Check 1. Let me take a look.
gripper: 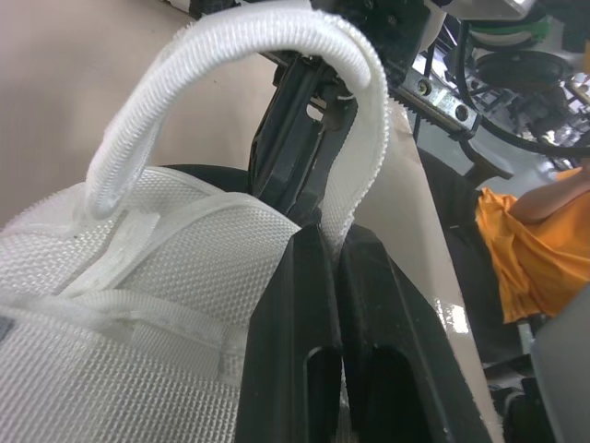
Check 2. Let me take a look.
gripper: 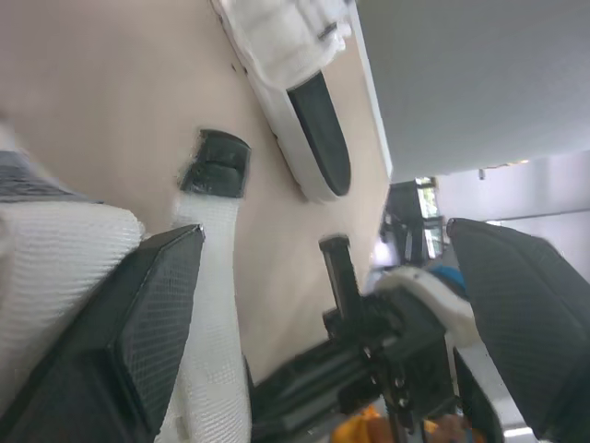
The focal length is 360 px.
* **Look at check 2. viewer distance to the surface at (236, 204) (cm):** 12.7
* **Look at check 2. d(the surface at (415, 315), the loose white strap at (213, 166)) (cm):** 11.9
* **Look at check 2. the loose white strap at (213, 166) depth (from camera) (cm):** 12.1
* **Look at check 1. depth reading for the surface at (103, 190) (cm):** 7.8
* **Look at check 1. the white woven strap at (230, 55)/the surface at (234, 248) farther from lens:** surface at (234, 248)
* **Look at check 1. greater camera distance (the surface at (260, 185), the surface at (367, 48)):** surface at (260, 185)
